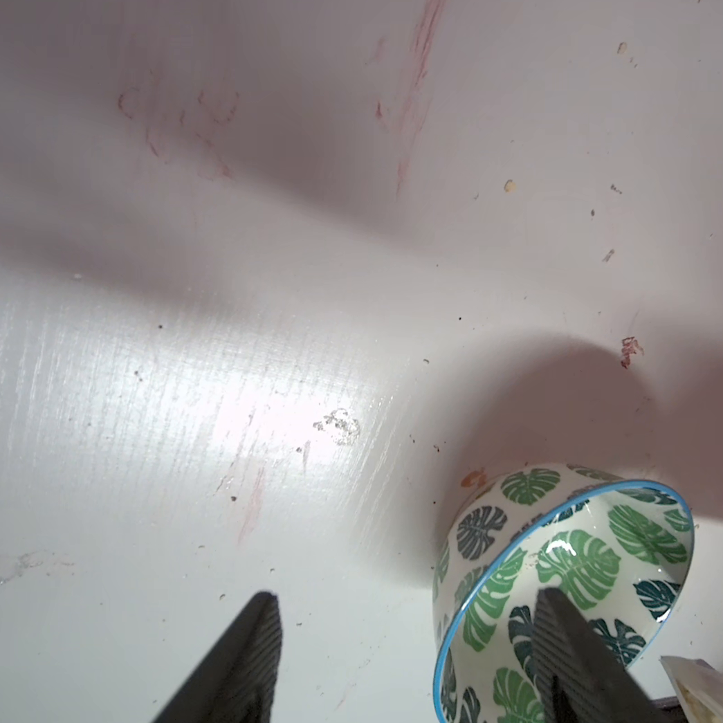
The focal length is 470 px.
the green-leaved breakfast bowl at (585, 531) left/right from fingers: 8.6 cm right
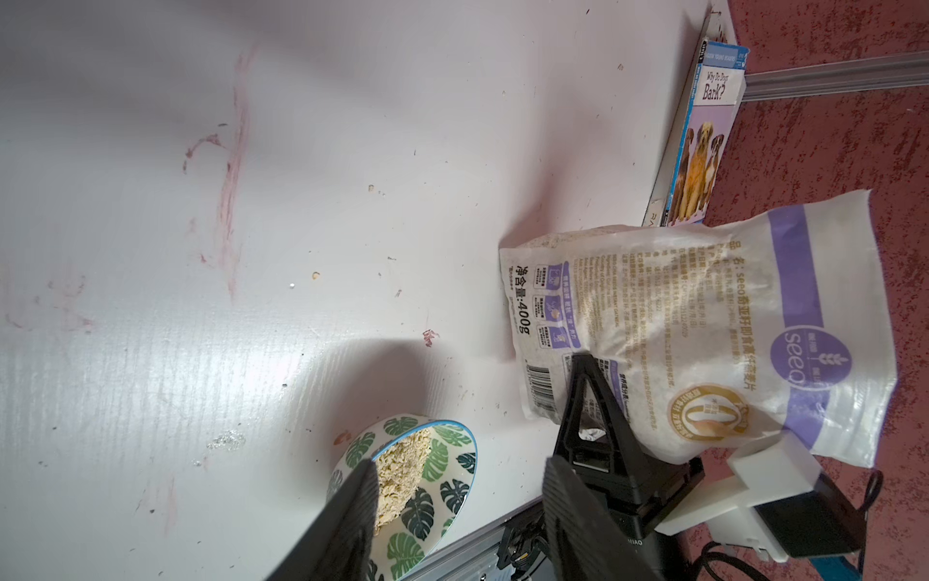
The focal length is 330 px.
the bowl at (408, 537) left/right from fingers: 4.1 cm left
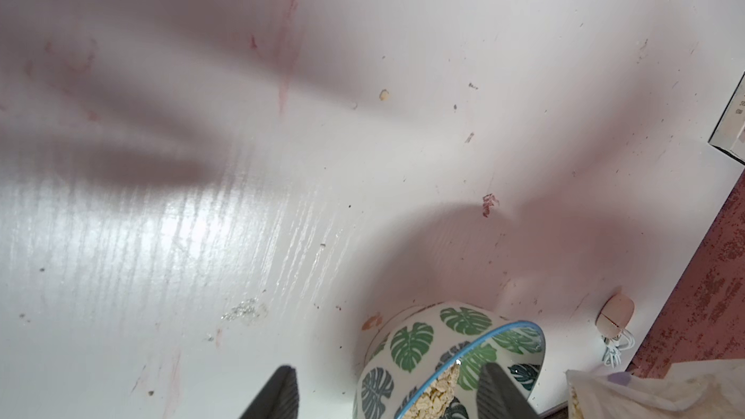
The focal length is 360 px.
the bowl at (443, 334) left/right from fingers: 2.5 cm right
